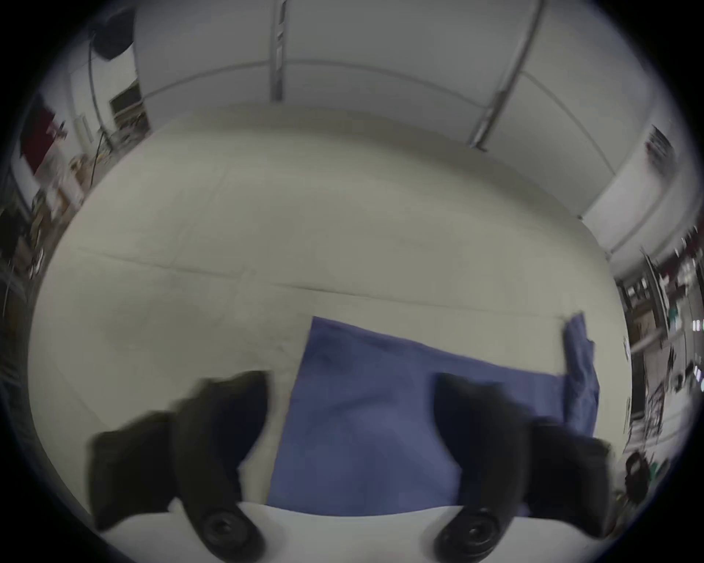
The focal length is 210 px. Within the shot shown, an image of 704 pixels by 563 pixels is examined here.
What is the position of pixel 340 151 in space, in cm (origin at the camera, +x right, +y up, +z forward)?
(-1.9, 21.7, 30.2)

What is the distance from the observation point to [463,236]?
0.795ft

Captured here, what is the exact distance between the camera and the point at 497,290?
210 millimetres

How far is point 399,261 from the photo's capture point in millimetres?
206

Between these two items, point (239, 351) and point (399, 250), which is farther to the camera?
point (399, 250)

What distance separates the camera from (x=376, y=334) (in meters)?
0.168

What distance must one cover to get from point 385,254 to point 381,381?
0.397 feet

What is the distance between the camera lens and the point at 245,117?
37.0 cm

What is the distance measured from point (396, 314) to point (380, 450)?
0.376ft

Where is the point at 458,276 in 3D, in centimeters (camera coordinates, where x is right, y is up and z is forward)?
(11.7, 0.7, 21.0)

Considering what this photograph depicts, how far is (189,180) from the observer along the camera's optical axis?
0.232m

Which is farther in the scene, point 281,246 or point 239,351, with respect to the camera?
point 281,246

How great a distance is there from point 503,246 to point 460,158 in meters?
0.268

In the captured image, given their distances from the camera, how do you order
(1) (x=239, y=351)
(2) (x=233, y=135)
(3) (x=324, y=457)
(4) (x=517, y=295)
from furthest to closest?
(2) (x=233, y=135) → (4) (x=517, y=295) → (1) (x=239, y=351) → (3) (x=324, y=457)

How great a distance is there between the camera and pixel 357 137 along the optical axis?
13.44 inches

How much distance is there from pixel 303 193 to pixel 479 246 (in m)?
0.235

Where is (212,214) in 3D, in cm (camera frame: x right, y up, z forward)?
(-16.7, 8.1, 20.5)

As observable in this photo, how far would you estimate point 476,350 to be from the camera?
0.172 metres

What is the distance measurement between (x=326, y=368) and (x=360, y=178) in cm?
24.4

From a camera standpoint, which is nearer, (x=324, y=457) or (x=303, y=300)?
(x=324, y=457)

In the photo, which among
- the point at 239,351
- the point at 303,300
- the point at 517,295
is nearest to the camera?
the point at 239,351

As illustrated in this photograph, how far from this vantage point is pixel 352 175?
0.269 m

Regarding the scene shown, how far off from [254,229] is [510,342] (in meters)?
0.305
